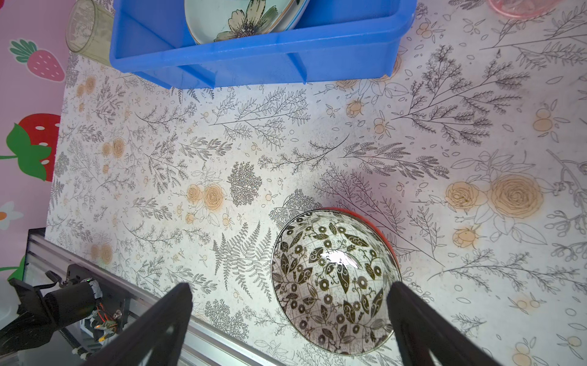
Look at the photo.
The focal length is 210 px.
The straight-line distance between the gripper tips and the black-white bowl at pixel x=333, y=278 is 5.9 inches.
